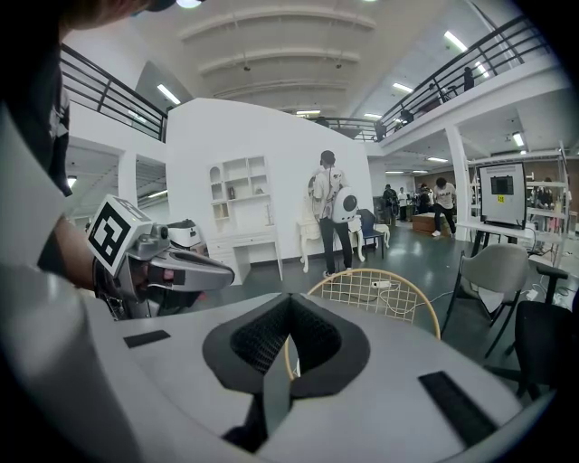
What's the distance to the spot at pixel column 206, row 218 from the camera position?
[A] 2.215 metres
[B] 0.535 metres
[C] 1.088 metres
A
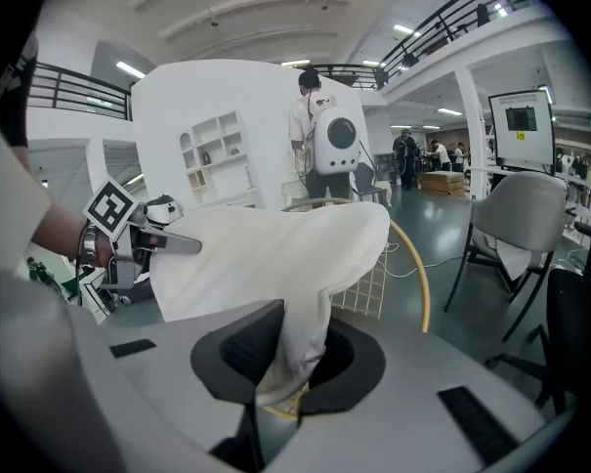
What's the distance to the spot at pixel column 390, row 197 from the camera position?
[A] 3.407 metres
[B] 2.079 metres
B
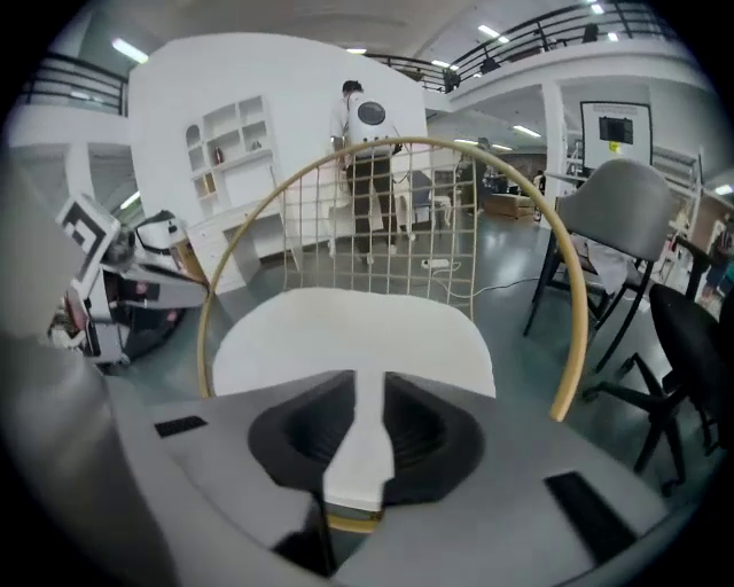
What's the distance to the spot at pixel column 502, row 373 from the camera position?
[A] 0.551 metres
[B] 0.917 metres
A
